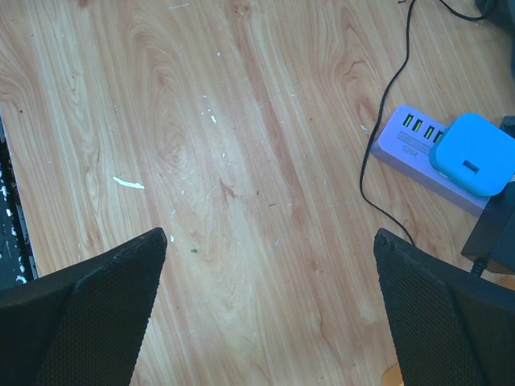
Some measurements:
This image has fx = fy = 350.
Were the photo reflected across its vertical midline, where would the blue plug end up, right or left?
Left

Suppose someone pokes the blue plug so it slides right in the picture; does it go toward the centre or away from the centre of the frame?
Away from the centre

